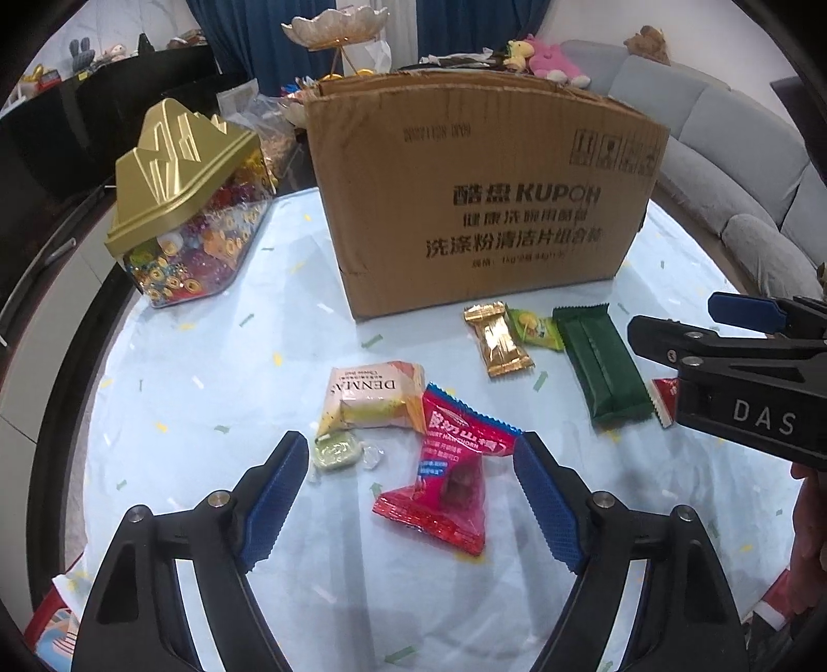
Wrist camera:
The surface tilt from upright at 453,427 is 82°.
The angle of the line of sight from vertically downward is 38°.
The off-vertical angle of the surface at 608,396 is 85°.
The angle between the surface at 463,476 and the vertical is 43°.
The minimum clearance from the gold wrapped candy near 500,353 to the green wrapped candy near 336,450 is 0.088 m.
